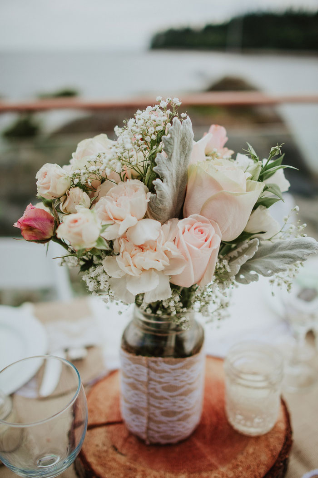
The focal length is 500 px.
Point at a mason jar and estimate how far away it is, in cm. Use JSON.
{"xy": [161, 376], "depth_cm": 48.4}
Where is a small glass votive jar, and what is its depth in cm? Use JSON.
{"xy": [253, 387], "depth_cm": 51.0}
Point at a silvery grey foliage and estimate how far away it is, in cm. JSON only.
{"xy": [172, 172], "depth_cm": 40.4}
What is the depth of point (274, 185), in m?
0.443
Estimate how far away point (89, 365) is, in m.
0.631
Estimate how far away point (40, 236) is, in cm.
40.0
